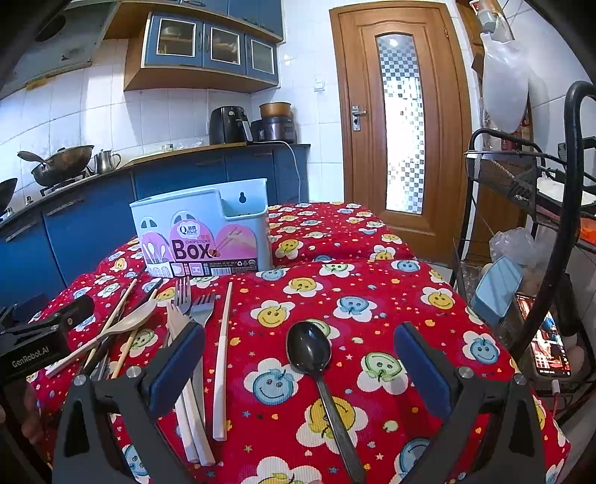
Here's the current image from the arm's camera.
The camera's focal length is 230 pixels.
The black spoon seen at (317, 367) and pixel (155, 335): which of them is farther from the lens? Pixel (155, 335).
From the camera's point of view, which is nearer: pixel (401, 177) or the cream spoon seen at (135, 319)? The cream spoon seen at (135, 319).
What distance separates the wooden door seen at (404, 123) from the camera in centimetres? 113.4 cm.
Which one is less deep in the scene, pixel (181, 431) or pixel (165, 107)? Pixel (181, 431).
How far away does pixel (433, 230) sit from the point where this was shot in centimetres? 131.7 cm.
Work out how far the wooden door seen at (404, 123) is from the black spoon seen at (317, 367). Measure in centimetres. 150.5 cm.
